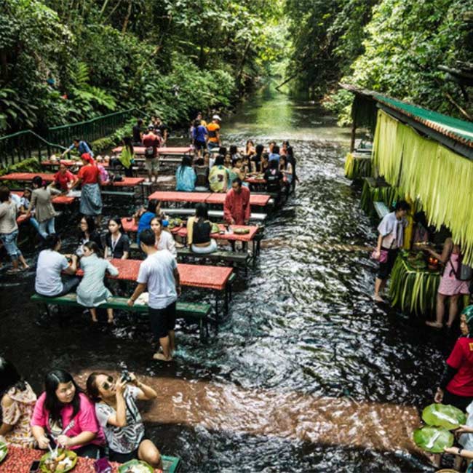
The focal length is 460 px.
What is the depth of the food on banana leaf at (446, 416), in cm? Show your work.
Edge pixels: (421, 412), (465, 421)
Real span ≈ 39.4 cm
Span in the image = √((465 - 421)² + (421 - 412)²) = 45 px
Depth = focal length · real span / span in the image = 460 · 39.4 / 45 = 402.8 cm
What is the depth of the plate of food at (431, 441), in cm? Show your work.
Edge pixels: (413, 437), (453, 443)
Real span ≈ 33.1 cm
Span in the image = √((453 - 413)² + (443 - 437)²) = 40 px
Depth = focal length · real span / span in the image = 460 · 33.1 / 40 = 380.6 cm
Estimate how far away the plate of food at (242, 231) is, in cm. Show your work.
Edge pixels: (233, 230), (249, 231)
Real span ≈ 33.3 cm
Span in the image = √((249 - 233)² + (231 - 230)²) = 16 px
Depth = focal length · real span / span in the image = 460 · 33.3 / 16 = 957.4 cm
